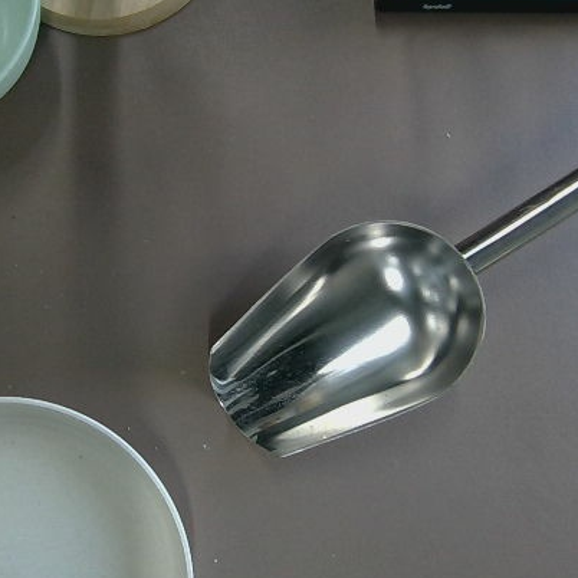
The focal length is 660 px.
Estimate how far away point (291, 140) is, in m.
0.385
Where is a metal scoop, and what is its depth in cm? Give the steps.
Location: (351, 335)
Opposite edges: (378, 221), (478, 344)
Apparent size = sqrt((478 - 378)^2 + (344 - 221)^2) = 159 px
Physical size ≈ 8.0 cm
Distance from the camera = focal length * physical size / apparent size = 660 * 8.0 / 159 = 33.2 cm
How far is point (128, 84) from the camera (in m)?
0.388
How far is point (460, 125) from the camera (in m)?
0.384
